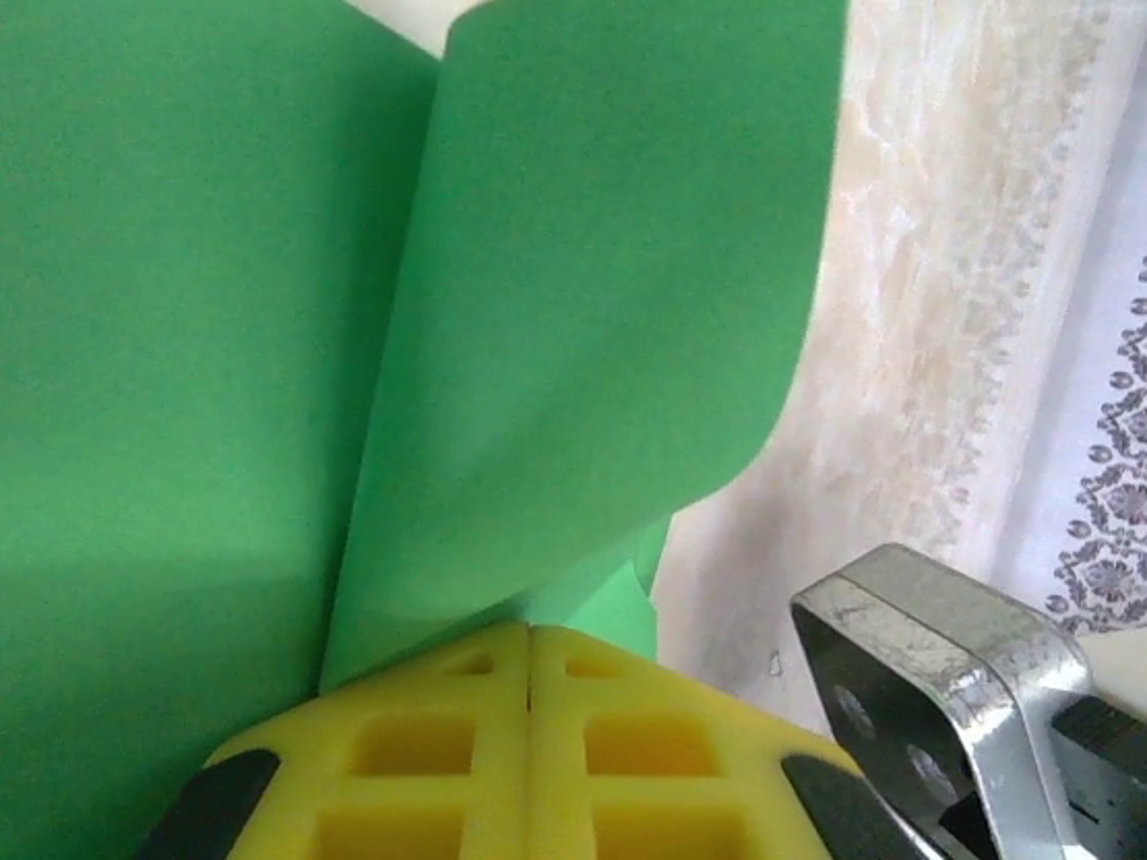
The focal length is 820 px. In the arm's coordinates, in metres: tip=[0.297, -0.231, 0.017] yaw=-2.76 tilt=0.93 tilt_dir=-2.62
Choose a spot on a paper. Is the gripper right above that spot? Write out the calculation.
Paper: pixel (147, 197)
Going straight down, the gripper lands at: (497, 651)
Offset right in the image ≈ -0.034 m
Offset up in the image ≈ 0.057 m
Image right, in the arm's axes = (cos(yaw), sin(yaw)) = (cos(-2.76), sin(-2.76)) = (-0.928, -0.372)
Image up, in the arm's axes = (-sin(yaw), cos(yaw)) = (0.372, -0.928)
Move = offset right · image right + offset up · image up = -0.034 · (-0.928, -0.372) + 0.057 · (0.372, -0.928) = (0.053, -0.040) m
New position = tip + move = (0.297, -0.231) + (0.053, -0.040) = (0.350, -0.271) m
Distance to move = √(0.053² + (-0.040)²) = 0.066 m
Lined up (within 0.02 m)? 0.066 ≥ 0.02, so no
